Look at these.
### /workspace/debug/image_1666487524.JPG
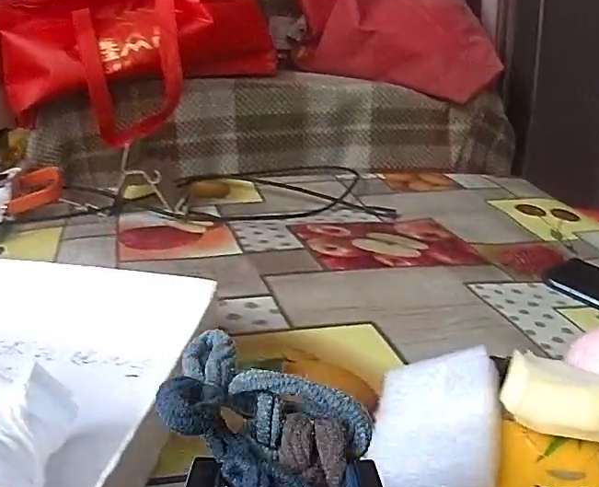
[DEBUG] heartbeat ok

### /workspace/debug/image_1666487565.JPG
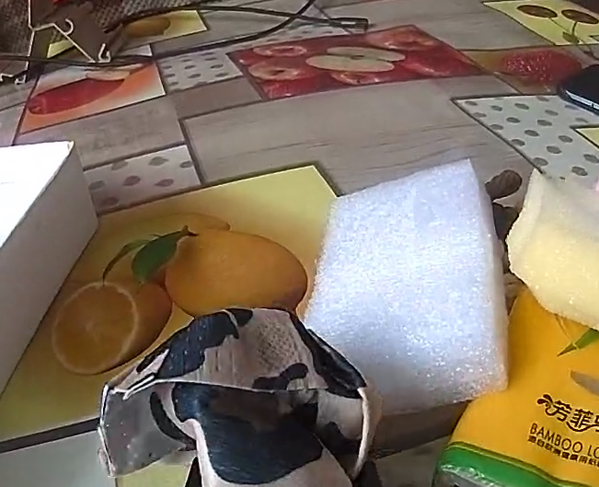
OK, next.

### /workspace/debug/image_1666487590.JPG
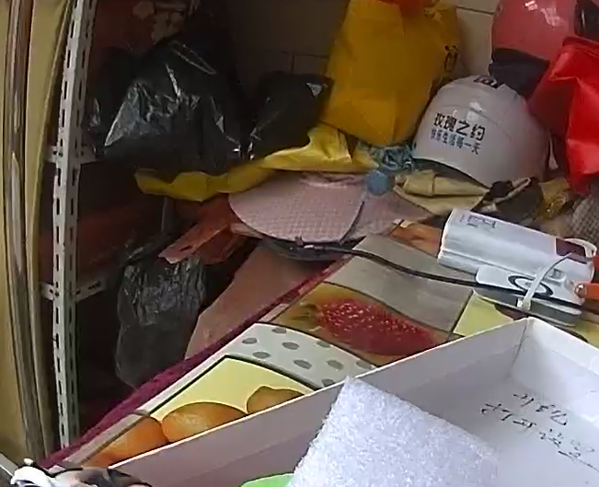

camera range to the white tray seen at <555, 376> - 0.30 metres
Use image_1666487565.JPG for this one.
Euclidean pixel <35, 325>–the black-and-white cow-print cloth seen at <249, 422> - 0.13 metres
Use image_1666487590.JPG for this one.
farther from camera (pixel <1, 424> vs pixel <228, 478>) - Pixel <1, 424>
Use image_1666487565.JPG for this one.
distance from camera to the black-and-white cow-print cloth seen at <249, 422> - 0.09 metres
